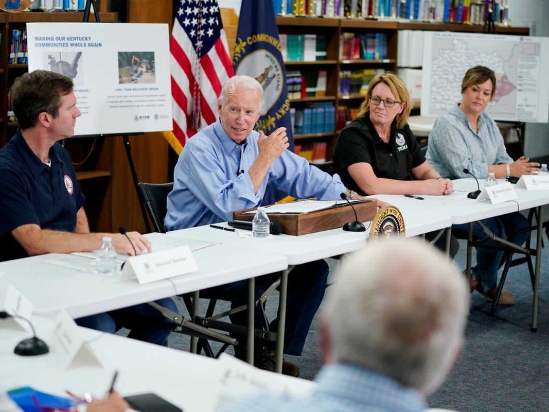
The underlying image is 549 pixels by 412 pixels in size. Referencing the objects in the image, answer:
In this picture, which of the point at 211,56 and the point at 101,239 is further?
the point at 211,56

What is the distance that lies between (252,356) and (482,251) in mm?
2178

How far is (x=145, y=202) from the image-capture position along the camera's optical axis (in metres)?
3.32

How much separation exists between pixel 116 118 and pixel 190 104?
28.7 inches

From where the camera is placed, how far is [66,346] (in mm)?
1721

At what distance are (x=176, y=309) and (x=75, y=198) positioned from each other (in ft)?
2.12

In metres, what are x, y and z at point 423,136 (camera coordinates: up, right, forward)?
(0.70, 1.51, 7.87)

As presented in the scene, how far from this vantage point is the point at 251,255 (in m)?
2.62

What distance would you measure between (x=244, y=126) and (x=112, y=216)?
9.01 feet

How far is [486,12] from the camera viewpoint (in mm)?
9293

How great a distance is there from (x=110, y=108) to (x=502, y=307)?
2599 mm

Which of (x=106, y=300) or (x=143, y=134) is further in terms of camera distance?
(x=143, y=134)

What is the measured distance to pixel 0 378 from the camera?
1605 millimetres

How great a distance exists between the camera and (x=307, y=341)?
392cm

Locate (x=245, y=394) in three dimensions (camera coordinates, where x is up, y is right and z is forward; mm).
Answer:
(-355, -54, 1470)

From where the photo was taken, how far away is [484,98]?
4596 mm

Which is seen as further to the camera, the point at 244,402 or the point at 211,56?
the point at 211,56

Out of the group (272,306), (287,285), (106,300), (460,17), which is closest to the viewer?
(106,300)

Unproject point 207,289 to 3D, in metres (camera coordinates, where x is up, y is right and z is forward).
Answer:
(-0.33, -0.27, 3.07)

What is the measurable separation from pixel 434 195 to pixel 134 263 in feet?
6.94

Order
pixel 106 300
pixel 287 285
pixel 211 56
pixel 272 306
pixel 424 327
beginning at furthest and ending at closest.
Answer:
pixel 211 56
pixel 272 306
pixel 287 285
pixel 106 300
pixel 424 327

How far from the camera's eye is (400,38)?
8135 mm

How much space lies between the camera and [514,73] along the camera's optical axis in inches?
265
